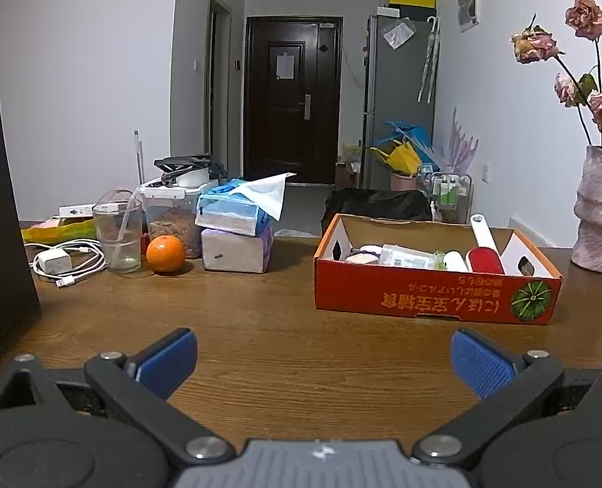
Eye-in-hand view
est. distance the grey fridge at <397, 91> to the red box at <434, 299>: 2851 mm
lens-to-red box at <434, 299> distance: 481 mm
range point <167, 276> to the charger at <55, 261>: 200 mm
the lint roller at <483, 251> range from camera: 568 mm
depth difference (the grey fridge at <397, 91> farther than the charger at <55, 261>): 2383 mm
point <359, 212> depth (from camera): 1744 mm
